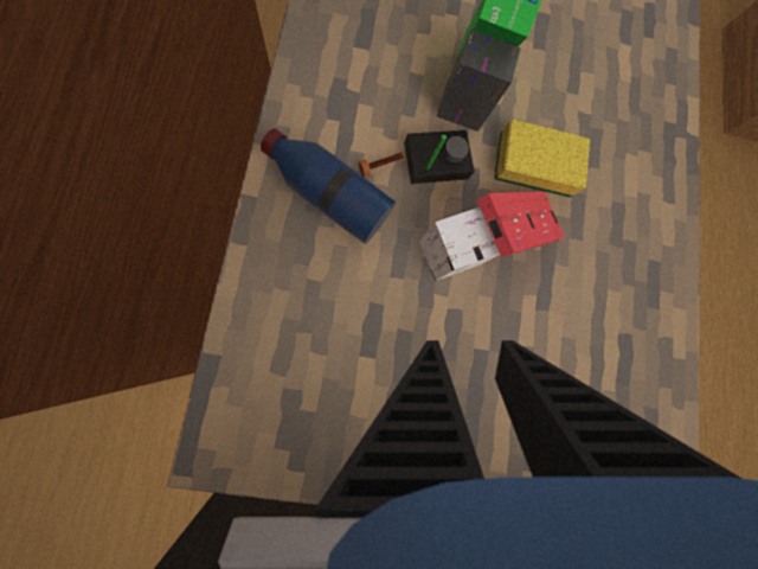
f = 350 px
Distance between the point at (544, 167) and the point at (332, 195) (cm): 26
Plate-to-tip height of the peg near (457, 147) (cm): 1
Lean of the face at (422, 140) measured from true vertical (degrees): 90
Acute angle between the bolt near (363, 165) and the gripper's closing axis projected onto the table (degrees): 24
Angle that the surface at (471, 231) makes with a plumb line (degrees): 90
